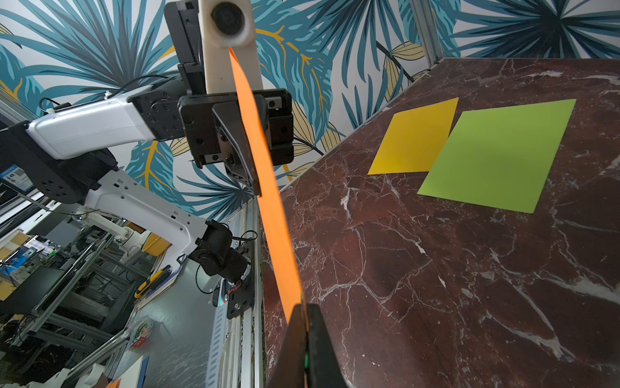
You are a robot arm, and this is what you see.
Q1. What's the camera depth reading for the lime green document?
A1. 34.4 cm

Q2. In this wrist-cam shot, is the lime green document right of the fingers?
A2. Yes

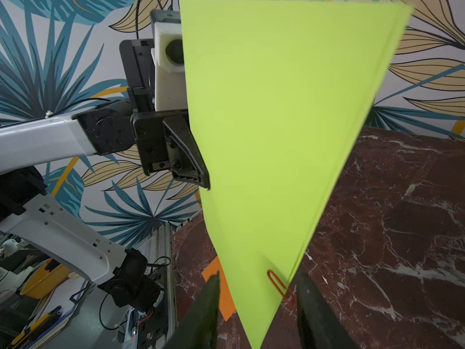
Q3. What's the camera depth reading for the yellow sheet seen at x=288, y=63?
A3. 6.3 cm

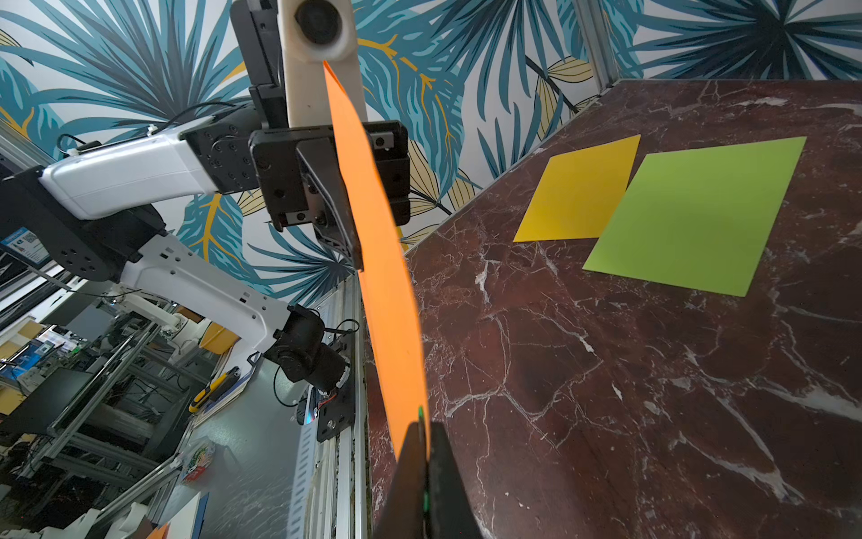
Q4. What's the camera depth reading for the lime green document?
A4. 34.1 cm

